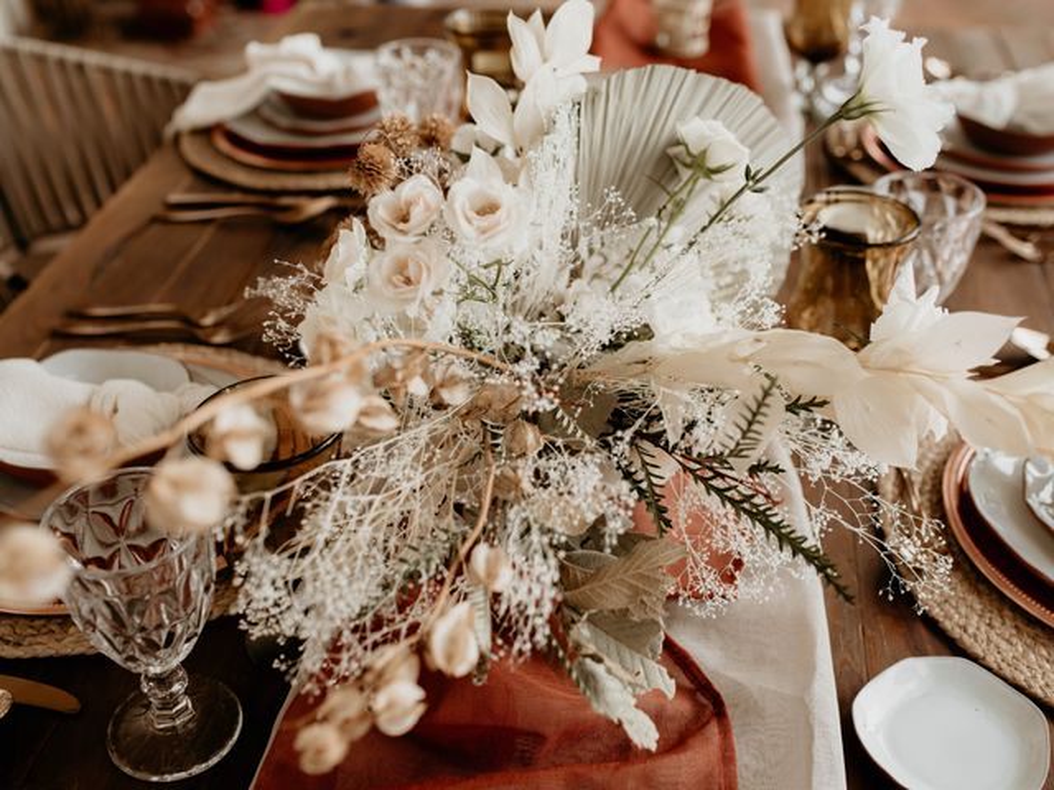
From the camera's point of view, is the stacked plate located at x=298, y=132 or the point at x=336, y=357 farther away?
The stacked plate located at x=298, y=132.
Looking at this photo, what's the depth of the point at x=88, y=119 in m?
Roughly 2.05 m.
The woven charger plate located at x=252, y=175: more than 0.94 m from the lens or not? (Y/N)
Y.
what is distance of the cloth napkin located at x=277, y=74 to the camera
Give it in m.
Roughly 1.79 m.
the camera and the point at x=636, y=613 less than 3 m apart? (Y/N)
Y.
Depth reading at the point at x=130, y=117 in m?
Roughly 2.07 m.
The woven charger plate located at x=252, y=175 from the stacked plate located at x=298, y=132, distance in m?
Roughly 0.08 m.
